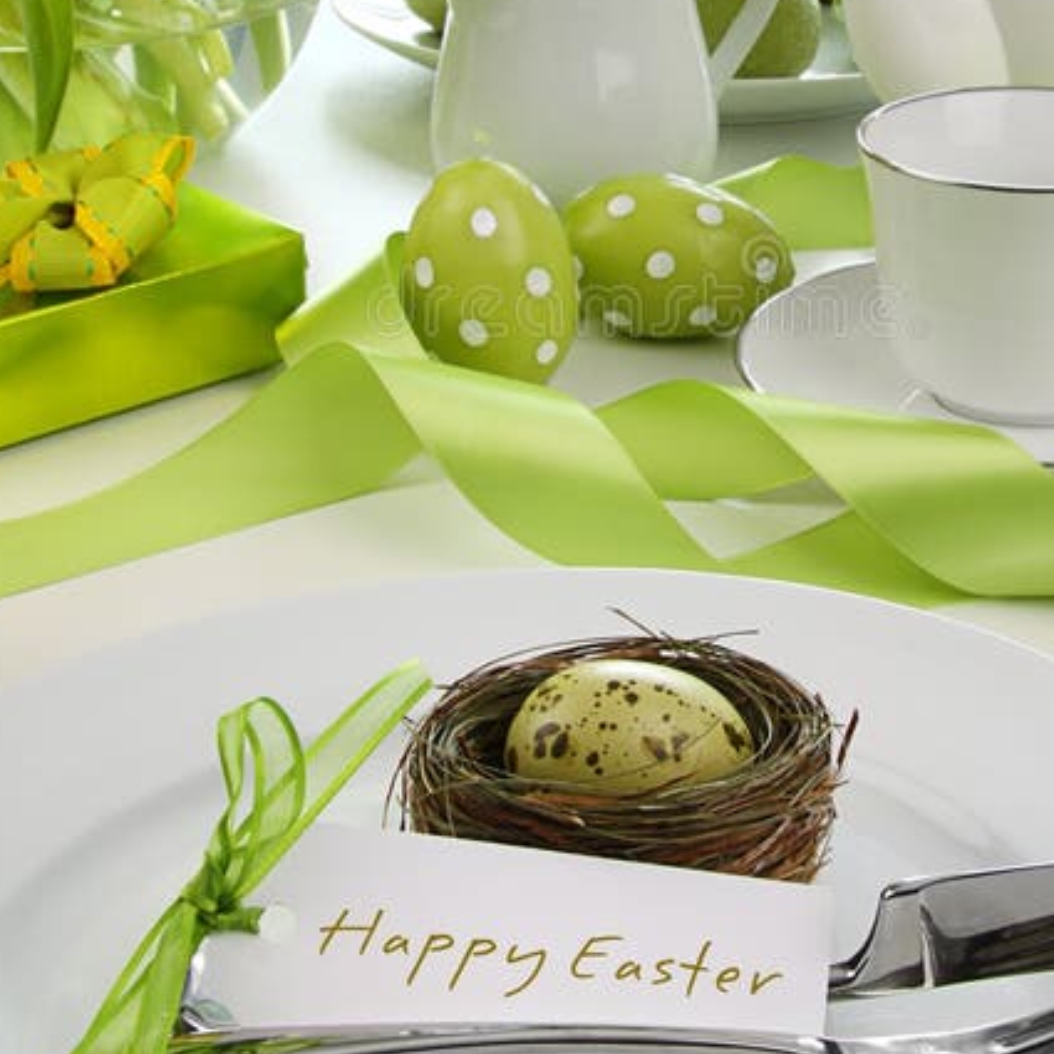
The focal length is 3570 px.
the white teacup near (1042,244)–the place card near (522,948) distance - 0.278 m
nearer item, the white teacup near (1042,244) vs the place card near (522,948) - the place card
